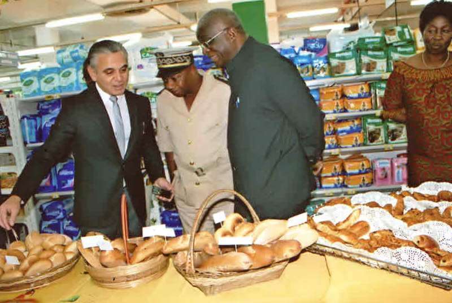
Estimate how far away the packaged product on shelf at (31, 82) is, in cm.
412.9
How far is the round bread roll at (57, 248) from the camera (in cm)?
168.5
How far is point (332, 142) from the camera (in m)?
4.04
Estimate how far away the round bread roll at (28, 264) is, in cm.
158.0
